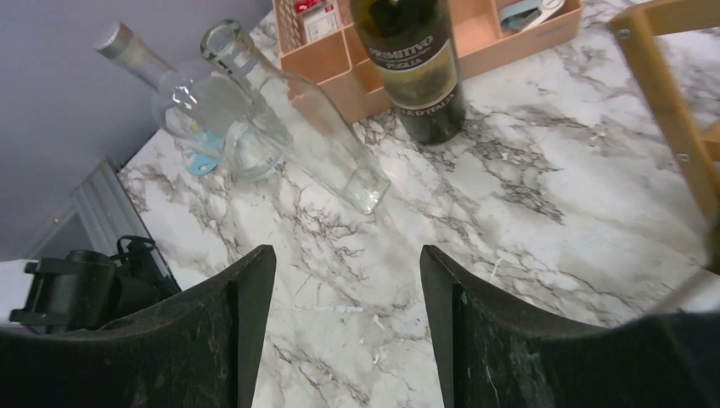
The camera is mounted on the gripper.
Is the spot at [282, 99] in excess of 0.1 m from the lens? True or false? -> true
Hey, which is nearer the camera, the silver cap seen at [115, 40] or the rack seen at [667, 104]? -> the rack
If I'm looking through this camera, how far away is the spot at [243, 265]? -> 11.8 cm
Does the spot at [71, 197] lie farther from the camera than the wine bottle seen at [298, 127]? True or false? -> true
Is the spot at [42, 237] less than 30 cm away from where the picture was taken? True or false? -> false
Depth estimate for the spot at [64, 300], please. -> 37.5 cm
